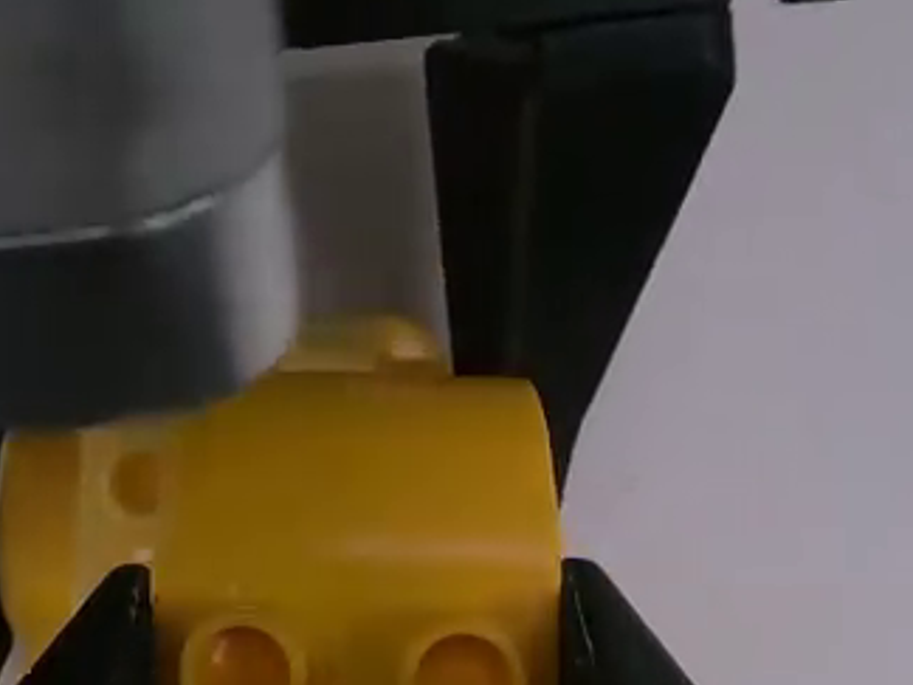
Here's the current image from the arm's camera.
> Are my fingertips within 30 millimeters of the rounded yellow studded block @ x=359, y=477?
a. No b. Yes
b
